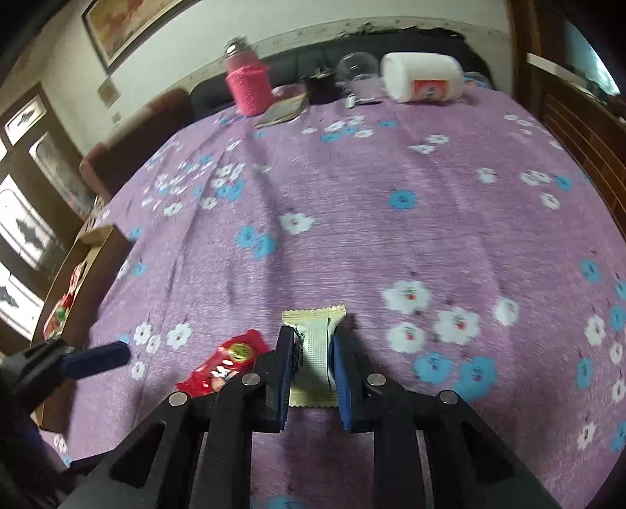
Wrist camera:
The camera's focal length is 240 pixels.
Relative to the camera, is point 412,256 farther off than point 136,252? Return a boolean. False
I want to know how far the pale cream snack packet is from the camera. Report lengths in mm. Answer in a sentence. Measured from the camera, the pale cream snack packet is 115 mm away.
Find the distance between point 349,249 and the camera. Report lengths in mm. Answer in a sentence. The camera is separated from point 349,249 by 160 mm.
